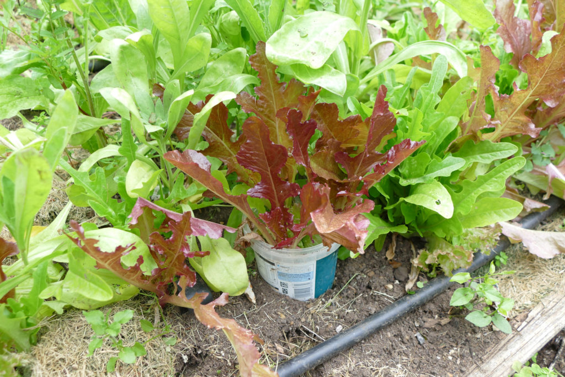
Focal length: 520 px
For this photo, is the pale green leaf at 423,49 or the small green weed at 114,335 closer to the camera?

small green weed

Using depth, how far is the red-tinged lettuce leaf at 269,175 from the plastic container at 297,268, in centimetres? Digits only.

14.3

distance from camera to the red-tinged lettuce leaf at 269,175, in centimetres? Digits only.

67.9

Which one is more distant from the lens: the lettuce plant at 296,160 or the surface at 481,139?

surface at 481,139

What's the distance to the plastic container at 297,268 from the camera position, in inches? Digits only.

28.6

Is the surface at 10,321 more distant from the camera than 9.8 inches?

yes

